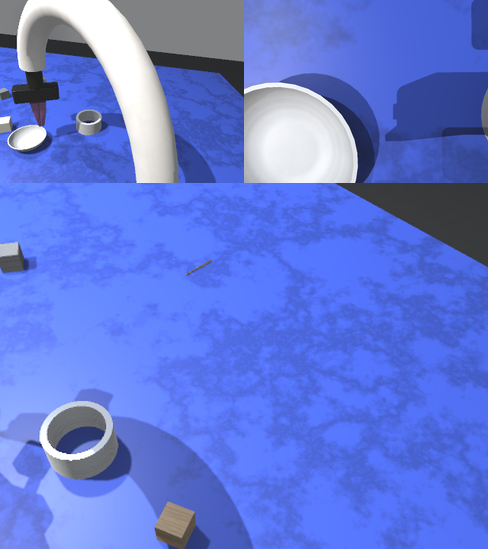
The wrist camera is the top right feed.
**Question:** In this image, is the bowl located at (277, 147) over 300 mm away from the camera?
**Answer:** Nope

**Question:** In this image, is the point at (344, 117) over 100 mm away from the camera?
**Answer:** Yep

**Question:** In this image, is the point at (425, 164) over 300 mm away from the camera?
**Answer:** Nope

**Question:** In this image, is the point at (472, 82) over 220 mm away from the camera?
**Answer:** Nope

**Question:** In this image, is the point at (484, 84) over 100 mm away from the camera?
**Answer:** Yep

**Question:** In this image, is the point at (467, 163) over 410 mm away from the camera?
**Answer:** Nope

